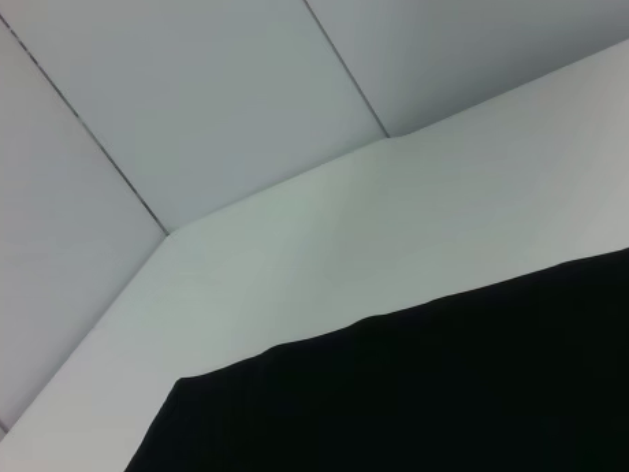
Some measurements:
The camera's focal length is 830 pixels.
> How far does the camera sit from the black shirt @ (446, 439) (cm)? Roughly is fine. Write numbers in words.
Fifty-one centimetres.
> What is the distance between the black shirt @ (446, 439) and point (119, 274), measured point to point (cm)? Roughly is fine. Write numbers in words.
Seventy-three centimetres.
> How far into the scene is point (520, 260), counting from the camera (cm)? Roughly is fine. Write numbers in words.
Sixty-three centimetres.
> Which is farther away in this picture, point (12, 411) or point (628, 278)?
Point (12, 411).
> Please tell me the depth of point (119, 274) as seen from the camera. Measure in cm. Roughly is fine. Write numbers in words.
One hundred fifteen centimetres.
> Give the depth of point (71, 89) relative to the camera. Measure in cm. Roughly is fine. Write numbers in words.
One hundred eleven centimetres.
